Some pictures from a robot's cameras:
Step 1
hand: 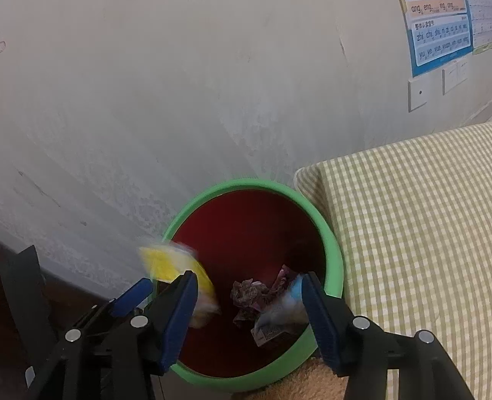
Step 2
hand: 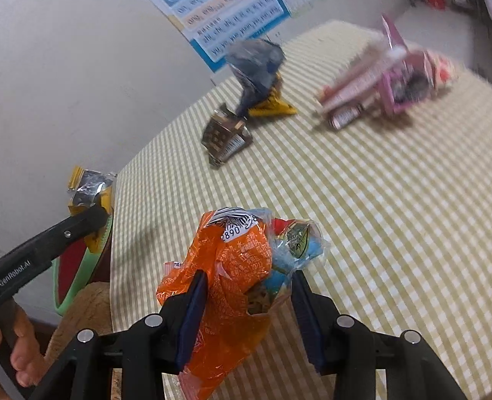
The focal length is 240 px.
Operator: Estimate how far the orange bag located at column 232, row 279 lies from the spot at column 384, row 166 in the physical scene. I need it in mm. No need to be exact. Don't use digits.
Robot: One hundred fifty-six millimetres
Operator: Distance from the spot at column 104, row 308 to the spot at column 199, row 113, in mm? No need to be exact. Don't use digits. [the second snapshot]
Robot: Three hundred thirty-one millimetres
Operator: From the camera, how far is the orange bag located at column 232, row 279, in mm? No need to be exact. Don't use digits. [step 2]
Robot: One hundred three millimetres
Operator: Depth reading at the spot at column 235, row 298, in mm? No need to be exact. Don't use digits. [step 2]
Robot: One hundred three millimetres
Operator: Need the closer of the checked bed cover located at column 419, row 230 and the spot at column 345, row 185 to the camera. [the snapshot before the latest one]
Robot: The checked bed cover located at column 419, row 230
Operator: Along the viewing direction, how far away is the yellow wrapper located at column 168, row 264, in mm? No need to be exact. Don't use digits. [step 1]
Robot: Two hundred sixty-four millimetres
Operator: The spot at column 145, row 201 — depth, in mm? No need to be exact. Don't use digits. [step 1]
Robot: Four hundred twenty-nine millimetres
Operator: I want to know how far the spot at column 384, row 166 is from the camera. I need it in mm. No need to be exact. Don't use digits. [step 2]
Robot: One hundred seventy-three millimetres
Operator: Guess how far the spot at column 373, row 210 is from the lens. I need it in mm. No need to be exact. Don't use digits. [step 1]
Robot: Two hundred twenty-nine millimetres
